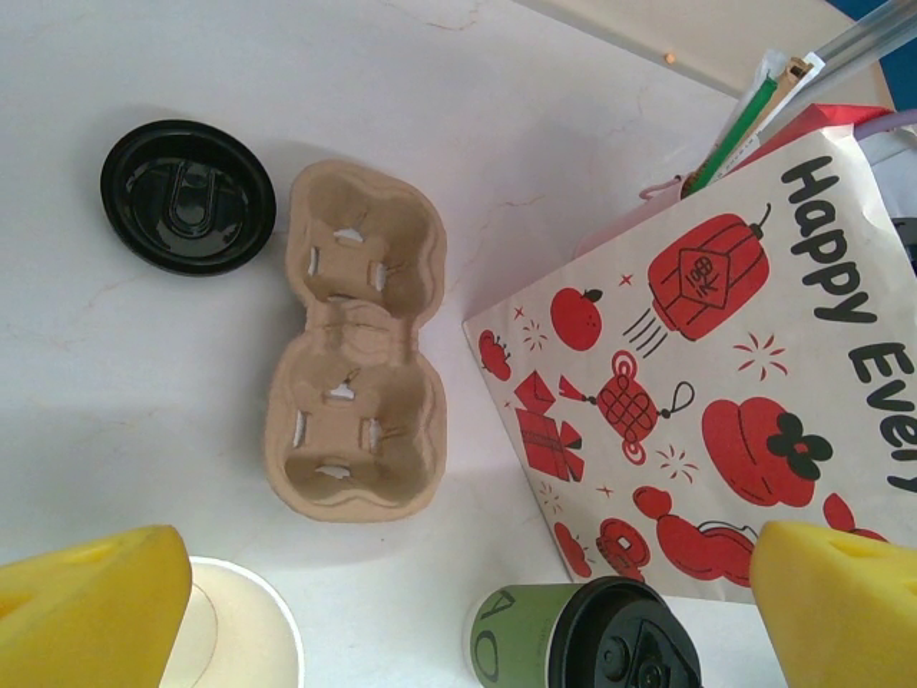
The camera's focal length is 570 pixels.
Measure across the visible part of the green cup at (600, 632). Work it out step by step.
True size ≈ 12.6 cm
Edge pixels: (469, 632), (684, 632)
Apparent size = 684 − 469 = 215 px
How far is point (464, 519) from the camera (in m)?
0.376
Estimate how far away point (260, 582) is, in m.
0.201
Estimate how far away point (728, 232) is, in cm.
24.8
